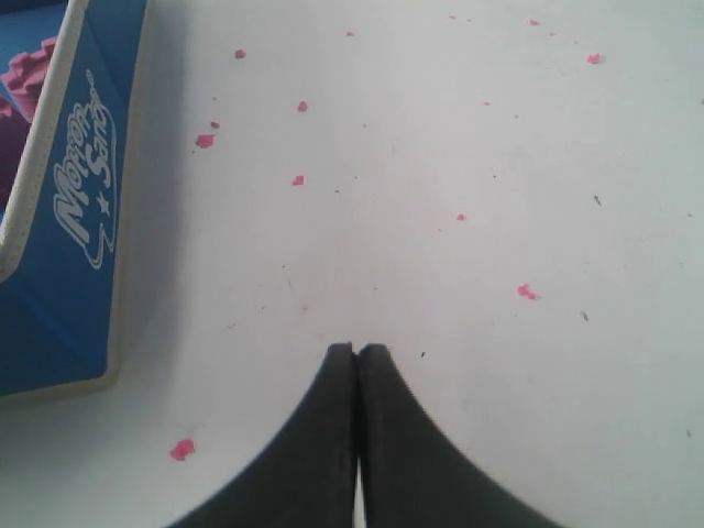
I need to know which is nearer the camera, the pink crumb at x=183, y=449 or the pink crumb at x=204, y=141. the pink crumb at x=183, y=449
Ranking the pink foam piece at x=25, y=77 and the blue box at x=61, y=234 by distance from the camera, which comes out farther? the pink foam piece
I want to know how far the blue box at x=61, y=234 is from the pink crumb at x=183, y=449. 10.0 cm
